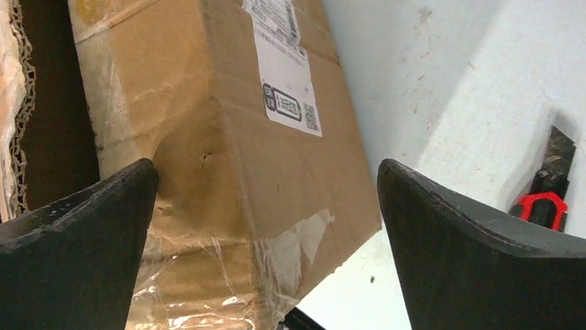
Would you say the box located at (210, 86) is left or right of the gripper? Compared with the jaws, the box located at (210, 86) is off to the left.
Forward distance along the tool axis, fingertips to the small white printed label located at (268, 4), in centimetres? Ignoring sideways offset, the small white printed label located at (268, 4) is ahead of the fingertips along the gripper's axis by 10.3 centimetres.
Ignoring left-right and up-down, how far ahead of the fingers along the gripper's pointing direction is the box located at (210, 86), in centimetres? Looking down the gripper's axis, the fingertips are behind the box located at (210, 86) by 1.7 centimetres.
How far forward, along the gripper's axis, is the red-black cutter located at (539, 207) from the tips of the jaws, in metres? Ignoring sideways offset, the red-black cutter located at (539, 207) is ahead of the fingertips along the gripper's axis by 0.039 metres.
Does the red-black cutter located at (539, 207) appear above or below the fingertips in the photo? In the photo, the red-black cutter located at (539, 207) is below the fingertips.
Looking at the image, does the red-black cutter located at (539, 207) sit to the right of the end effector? Yep
